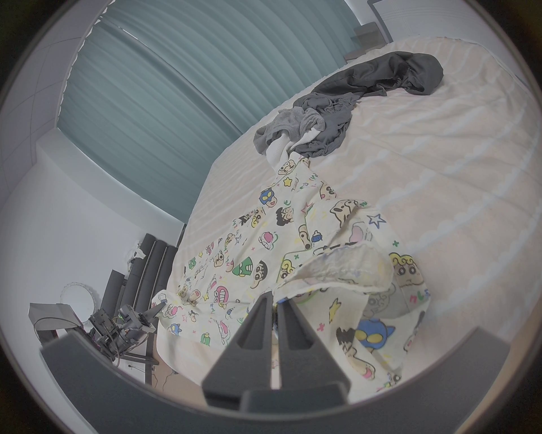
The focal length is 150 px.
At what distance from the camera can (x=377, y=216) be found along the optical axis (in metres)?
0.176

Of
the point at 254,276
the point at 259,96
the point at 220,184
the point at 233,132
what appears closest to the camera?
the point at 254,276

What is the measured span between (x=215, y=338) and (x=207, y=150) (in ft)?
5.569

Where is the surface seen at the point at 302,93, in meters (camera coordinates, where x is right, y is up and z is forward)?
(0.221, 0.857, 0.814)

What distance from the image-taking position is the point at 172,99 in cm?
98.6

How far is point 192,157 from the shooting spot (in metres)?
1.519

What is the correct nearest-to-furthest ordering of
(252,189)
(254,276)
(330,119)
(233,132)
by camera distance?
(254,276)
(330,119)
(252,189)
(233,132)

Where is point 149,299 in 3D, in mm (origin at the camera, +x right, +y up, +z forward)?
(-1399, -951, 1250)

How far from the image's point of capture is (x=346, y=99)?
33.9cm

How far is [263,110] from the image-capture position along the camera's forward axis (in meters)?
1.206

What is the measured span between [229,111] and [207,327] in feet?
5.161

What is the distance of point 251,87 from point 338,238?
1480 mm

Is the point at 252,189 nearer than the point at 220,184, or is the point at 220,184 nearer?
the point at 252,189

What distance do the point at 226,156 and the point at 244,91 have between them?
671mm

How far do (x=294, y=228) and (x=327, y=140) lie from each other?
9.03 inches

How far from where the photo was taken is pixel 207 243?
480mm

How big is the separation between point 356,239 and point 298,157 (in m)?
0.246

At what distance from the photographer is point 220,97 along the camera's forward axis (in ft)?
3.509

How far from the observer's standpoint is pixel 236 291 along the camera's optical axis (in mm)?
264

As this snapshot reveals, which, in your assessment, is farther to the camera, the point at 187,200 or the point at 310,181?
the point at 187,200

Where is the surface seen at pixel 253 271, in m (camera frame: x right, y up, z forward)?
(-0.034, -0.105, 0.271)

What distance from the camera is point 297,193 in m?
0.255

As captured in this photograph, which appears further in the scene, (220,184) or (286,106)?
(286,106)
